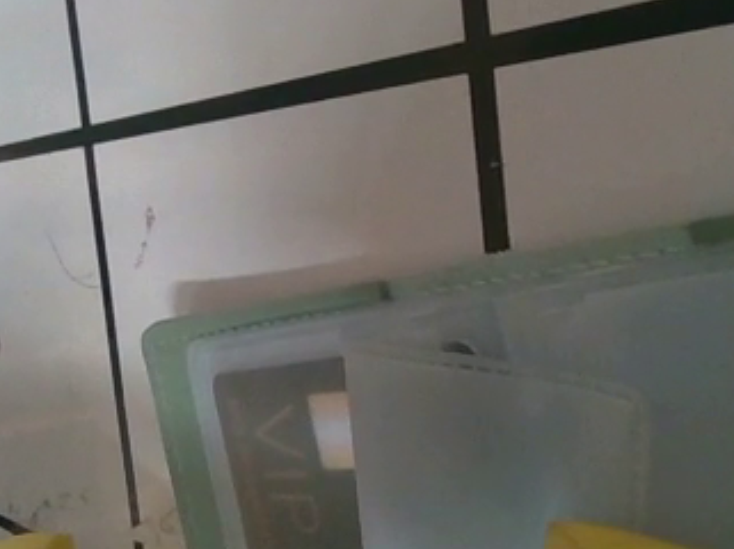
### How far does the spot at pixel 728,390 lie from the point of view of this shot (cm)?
9.4cm

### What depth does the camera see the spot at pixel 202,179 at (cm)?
15.6cm

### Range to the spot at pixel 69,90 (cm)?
18.4cm

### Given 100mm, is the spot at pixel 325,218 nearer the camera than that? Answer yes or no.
No

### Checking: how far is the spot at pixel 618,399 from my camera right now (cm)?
10.0cm

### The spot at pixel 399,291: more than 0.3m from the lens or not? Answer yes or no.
No

